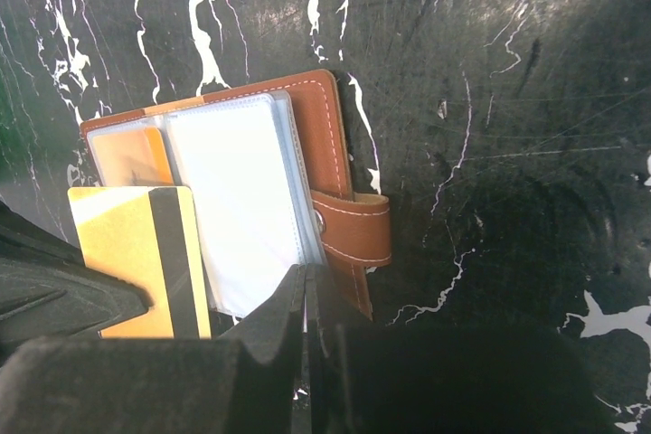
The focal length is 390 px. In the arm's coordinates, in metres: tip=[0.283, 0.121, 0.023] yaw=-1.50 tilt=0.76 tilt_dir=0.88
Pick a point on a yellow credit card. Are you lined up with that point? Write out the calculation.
Yellow credit card: at (136, 221)
Going straight down, the gripper lands at: (308, 255)
Gap right in the picture ≈ -0.072 m
Gap up in the picture ≈ 0.009 m
Picture right, in the arm's axes = (cos(yaw), sin(yaw)) = (cos(-1.50), sin(-1.50)) = (0.071, -0.997)
Picture up, in the arm's axes = (-sin(yaw), cos(yaw)) = (0.997, 0.071)
Move = gap right × picture right + gap up × picture up = -0.072 × (0.071, -0.997) + 0.009 × (0.997, 0.071) = (0.004, 0.072) m
Goal = tip + move = (0.283, 0.121) + (0.004, 0.072) = (0.287, 0.193) m
Length of the move = √(0.004² + 0.072²) = 0.072 m
Lined up (within 0.02 m)? 0.072 ≥ 0.02, so no
